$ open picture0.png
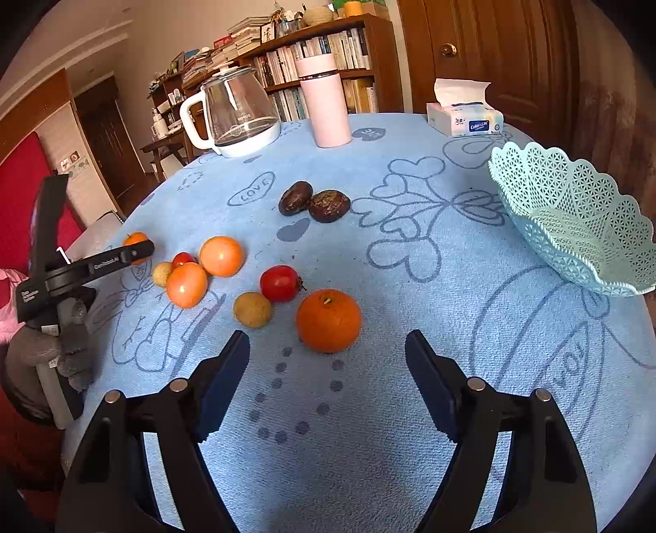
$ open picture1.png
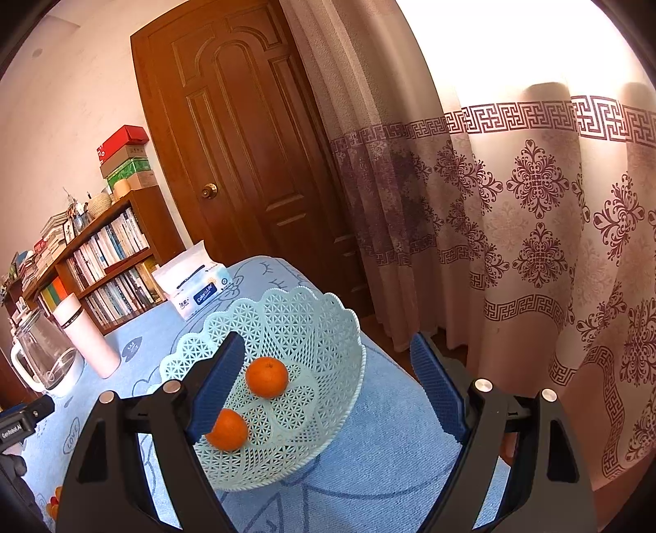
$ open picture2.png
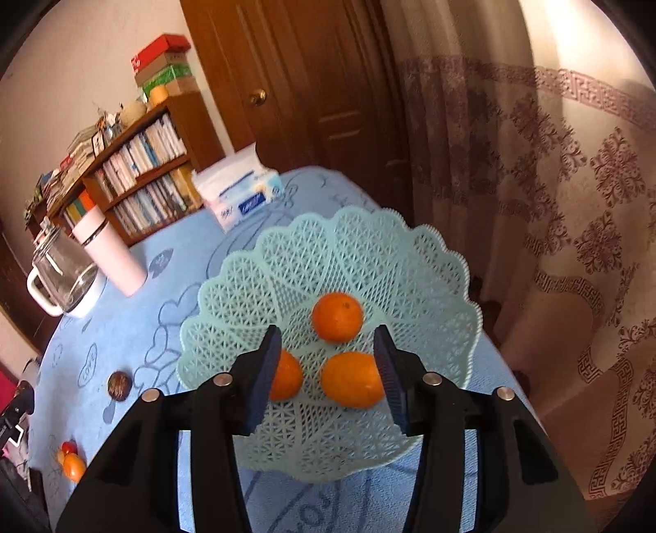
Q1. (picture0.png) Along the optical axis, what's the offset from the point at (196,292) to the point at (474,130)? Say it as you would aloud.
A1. Fourteen centimetres

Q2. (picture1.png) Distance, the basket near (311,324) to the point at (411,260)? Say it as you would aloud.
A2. Sixty-one centimetres

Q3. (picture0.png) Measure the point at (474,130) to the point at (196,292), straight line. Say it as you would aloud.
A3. Forty-seven centimetres

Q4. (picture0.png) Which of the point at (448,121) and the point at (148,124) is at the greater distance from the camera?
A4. The point at (148,124)

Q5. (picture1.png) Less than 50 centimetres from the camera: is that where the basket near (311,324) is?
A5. Yep

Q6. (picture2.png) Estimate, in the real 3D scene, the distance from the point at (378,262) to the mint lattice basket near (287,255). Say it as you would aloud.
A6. Nine centimetres

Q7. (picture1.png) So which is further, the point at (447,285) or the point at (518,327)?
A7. The point at (447,285)

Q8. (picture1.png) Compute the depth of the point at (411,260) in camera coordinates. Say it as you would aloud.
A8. Seventy-eight centimetres

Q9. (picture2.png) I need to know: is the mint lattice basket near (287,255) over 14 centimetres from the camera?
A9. Yep

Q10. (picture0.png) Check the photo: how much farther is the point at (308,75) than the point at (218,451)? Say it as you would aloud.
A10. Nineteen centimetres

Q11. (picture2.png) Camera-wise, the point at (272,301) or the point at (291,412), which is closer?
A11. The point at (291,412)

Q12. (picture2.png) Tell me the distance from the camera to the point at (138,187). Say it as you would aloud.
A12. Ninety-three centimetres

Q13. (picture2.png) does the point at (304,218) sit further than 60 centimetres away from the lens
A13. Nope

